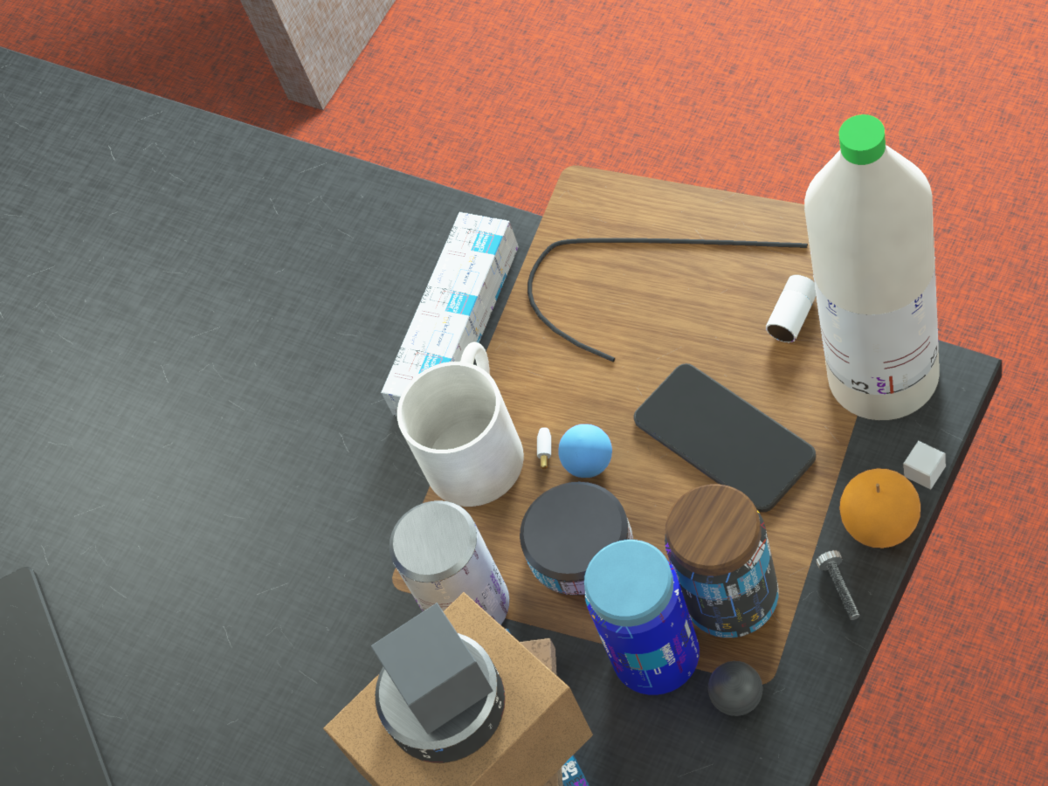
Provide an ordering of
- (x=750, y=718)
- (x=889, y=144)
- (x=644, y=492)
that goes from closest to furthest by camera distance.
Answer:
(x=750, y=718) → (x=644, y=492) → (x=889, y=144)

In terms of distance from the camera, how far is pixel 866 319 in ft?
4.553

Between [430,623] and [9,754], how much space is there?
44.3 centimetres

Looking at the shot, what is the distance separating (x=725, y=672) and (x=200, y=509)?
47.8 centimetres

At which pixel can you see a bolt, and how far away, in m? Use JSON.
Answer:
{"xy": [831, 566], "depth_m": 1.444}

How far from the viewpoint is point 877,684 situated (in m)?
2.156

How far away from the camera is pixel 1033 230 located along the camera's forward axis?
2.415 meters

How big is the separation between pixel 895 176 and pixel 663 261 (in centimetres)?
36.3

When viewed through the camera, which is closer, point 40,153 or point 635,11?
point 40,153

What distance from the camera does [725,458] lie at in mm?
1514

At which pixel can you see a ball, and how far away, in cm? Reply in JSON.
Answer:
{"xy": [585, 451], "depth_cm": 150.6}

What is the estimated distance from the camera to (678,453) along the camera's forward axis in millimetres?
1528

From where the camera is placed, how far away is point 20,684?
1537mm

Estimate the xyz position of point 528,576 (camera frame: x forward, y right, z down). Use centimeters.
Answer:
(150.6, 0.4, 14.4)

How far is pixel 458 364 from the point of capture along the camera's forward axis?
1512mm

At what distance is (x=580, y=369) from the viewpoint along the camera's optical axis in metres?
1.593

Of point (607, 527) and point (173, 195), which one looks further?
point (173, 195)

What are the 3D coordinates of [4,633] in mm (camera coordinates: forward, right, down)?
(1564, -423, 196)

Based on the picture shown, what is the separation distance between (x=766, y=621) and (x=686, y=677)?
0.074 metres
